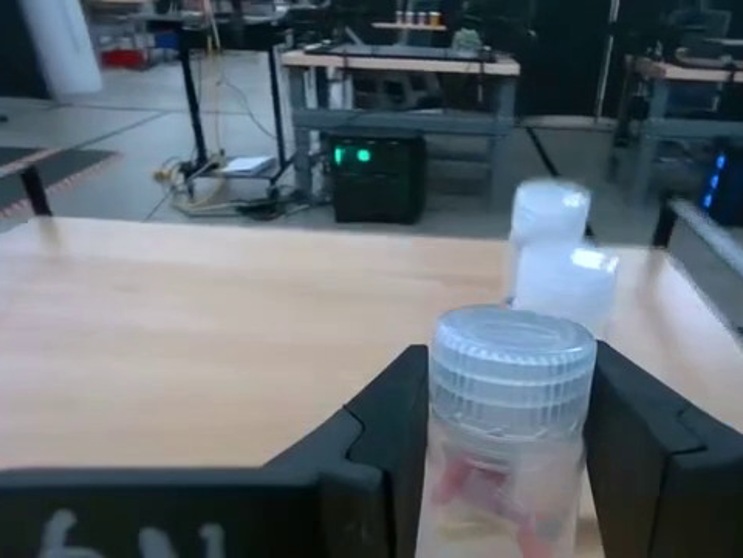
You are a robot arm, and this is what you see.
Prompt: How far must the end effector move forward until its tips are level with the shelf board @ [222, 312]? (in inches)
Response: roughly 5.2 in

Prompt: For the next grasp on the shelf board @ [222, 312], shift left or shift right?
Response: left

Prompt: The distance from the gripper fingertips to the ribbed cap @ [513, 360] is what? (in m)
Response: roughly 0.022 m

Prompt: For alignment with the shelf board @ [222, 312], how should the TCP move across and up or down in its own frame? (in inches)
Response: 4.7 in left; 1.7 in down

